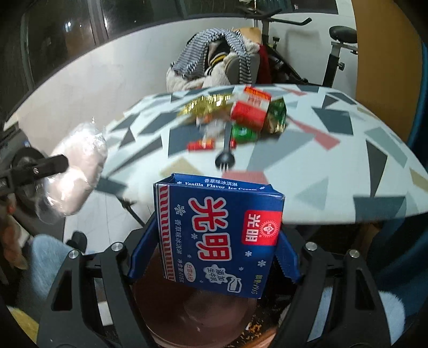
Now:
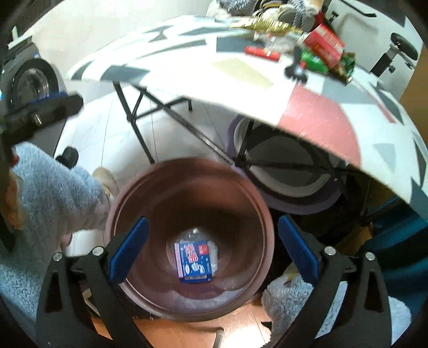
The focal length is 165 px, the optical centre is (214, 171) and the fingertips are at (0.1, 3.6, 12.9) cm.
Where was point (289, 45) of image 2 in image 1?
[222, 125]
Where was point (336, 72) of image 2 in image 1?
[267, 131]
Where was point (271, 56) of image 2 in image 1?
[206, 147]
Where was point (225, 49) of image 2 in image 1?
[175, 148]
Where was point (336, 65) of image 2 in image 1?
[266, 123]
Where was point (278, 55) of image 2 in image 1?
[212, 144]
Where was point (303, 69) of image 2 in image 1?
[232, 149]
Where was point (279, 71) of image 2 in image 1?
[212, 161]
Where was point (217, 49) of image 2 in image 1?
[169, 152]
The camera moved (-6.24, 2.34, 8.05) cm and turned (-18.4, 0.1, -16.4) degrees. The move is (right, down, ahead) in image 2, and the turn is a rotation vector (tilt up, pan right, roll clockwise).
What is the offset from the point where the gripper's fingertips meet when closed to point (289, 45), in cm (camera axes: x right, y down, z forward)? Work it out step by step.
In image 1: (222, 125)
Lens distortion: too large to triangulate
Depth by eye ≈ 17.3 cm
Right of the camera ≈ 11.3 cm
Down from the camera ≈ -18.9 cm
From the fingertips = (right, down, depth) - fingertips = (11.3, -18.9, 17.3) - (0.1, 3.6, 12.9) = (11.2, -22.5, 4.4) cm
Between the fingers? no
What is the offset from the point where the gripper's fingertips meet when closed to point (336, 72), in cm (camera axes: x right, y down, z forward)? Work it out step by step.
In image 1: (267, 131)
Lens distortion: too large to triangulate
Depth by eye ≈ 16.5 cm
Right of the camera ≈ 18.7 cm
Down from the camera ≈ -15.1 cm
From the fingertips = (right, down, depth) - fingertips = (18.7, -15.1, 16.5) - (0.1, 3.6, 12.9) = (18.6, -18.7, 3.6) cm
Between the fingers? no
